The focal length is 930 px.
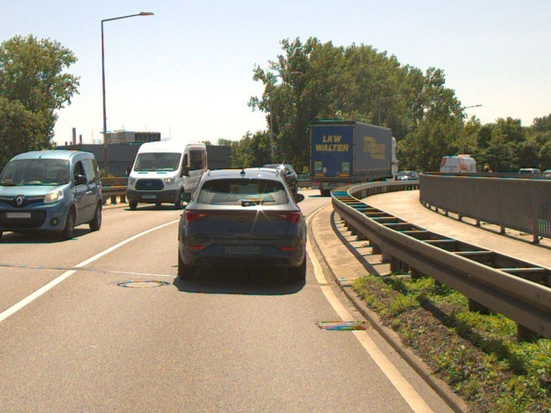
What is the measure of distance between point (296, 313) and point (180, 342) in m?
2.09

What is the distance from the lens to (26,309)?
32.8 ft

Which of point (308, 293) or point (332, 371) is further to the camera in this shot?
point (308, 293)

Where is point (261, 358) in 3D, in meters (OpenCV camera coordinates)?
(-0.12, 1.18, 7.73)

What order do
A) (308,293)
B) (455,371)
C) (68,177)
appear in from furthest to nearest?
(68,177), (308,293), (455,371)

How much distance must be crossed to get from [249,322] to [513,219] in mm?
9576

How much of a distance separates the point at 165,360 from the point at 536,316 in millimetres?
2897

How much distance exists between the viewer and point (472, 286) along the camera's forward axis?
302 inches

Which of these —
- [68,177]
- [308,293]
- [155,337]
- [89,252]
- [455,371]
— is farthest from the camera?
[68,177]

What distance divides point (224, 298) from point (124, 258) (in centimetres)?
474

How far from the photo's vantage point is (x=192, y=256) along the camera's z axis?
11567mm

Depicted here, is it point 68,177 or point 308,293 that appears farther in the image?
point 68,177

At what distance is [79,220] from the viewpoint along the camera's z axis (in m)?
19.7

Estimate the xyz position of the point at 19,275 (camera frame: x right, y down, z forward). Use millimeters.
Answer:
(-3607, 941, 12943)

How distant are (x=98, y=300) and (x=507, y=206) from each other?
971 centimetres

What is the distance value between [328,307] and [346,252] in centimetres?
518

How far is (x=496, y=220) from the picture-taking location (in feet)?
62.8

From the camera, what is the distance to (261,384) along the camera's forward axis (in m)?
6.89

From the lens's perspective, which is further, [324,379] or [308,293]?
[308,293]

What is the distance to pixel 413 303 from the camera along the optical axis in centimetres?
913

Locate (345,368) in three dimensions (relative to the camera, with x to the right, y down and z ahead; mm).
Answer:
(528, 1184, 7306)

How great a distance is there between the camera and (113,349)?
7.85 meters

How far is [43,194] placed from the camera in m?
18.8
